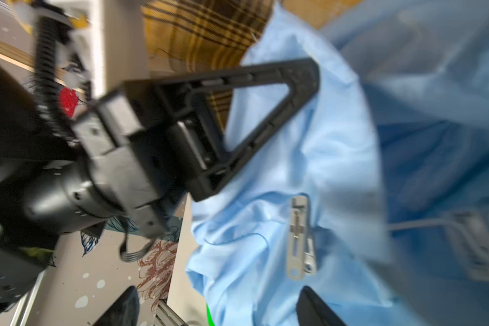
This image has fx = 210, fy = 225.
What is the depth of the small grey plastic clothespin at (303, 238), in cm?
12.6
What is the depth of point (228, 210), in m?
0.17
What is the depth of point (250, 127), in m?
0.12
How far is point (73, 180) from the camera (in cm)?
13.4
